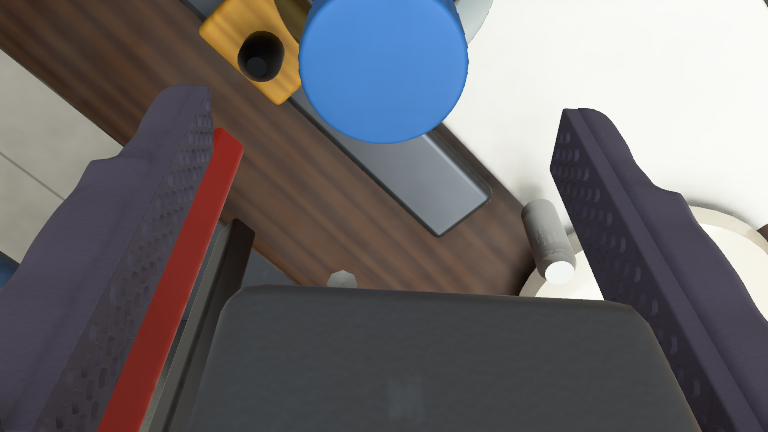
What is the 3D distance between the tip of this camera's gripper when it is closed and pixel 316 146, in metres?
0.284

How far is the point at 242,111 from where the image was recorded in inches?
17.12

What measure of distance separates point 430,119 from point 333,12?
0.095 feet

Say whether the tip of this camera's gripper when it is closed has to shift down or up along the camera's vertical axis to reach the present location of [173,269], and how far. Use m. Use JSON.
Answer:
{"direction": "down", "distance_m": 0.035}

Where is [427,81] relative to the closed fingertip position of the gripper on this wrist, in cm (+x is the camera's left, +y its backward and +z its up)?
(-0.8, 2.7, 0.6)

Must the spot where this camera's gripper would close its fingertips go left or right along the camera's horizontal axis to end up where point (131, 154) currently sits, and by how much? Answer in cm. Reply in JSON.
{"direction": "left", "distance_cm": 4.7}

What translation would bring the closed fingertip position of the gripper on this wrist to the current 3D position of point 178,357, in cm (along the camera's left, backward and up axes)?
(10.1, -17.8, -9.0)

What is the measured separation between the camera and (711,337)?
0.323ft

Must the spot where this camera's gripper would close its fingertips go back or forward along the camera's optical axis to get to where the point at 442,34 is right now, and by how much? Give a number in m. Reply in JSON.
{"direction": "back", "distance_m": 0.032}

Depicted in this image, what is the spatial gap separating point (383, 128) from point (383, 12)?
0.079 feet

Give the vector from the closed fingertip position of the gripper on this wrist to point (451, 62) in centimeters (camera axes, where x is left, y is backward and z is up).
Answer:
(-1.3, 2.9, 1.0)

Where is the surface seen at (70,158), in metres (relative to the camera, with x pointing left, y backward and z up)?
(0.574, -1.292, 0.105)

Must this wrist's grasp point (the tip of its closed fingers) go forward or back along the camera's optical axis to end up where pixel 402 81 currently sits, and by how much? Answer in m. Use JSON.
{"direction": "back", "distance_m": 0.027}

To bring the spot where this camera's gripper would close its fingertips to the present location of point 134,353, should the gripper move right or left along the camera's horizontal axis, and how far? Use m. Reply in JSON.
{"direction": "left", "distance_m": 0.059}

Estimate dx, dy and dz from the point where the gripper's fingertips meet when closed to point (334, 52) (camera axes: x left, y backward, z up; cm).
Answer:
(1.0, 3.0, 1.1)

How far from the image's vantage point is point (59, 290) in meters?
0.096

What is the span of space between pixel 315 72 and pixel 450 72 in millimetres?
27

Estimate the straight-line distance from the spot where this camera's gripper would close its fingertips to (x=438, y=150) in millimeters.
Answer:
265

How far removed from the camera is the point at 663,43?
0.404 meters

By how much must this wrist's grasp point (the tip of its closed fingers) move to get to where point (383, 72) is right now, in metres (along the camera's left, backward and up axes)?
(0.001, 0.028, 0.008)
